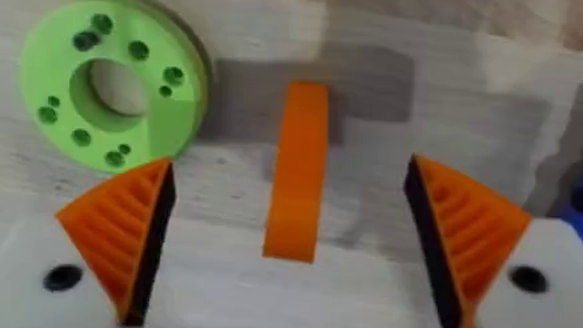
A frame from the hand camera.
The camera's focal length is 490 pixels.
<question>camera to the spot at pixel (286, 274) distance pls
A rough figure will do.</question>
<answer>~30 centimetres</answer>
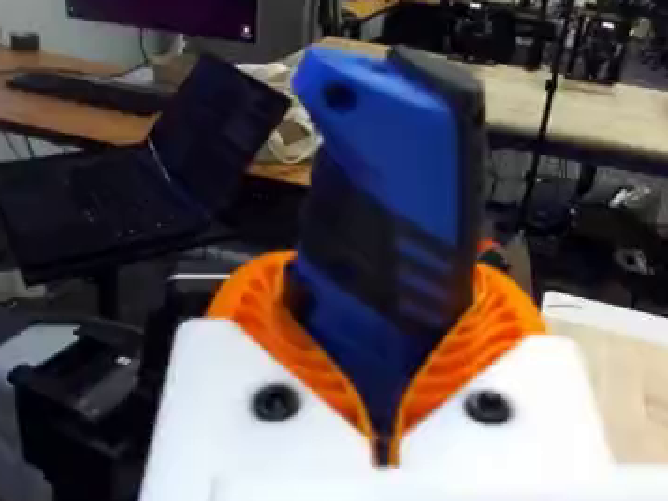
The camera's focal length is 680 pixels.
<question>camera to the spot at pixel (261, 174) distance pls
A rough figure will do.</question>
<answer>~144 centimetres</answer>
